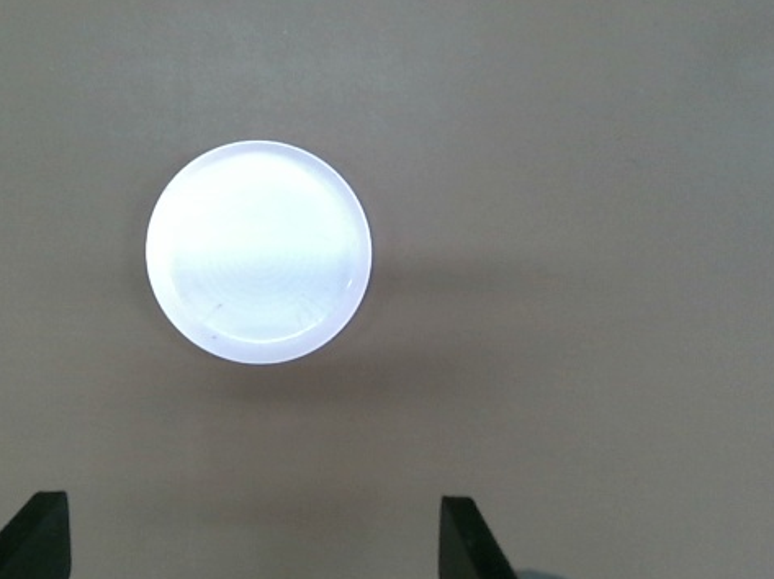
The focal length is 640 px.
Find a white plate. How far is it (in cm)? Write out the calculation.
Position in the image: (261, 251)
Opposite edges: (146, 252), (372, 252)
Size in the image = 372 − 146 = 226 px
Real size ≈ 18.3 cm
Distance from the camera = focal length × real size / size in the image = 640 × 18.3 / 226 = 51.8 cm
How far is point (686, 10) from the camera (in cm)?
49.6
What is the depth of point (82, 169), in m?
0.521
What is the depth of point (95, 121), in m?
0.514
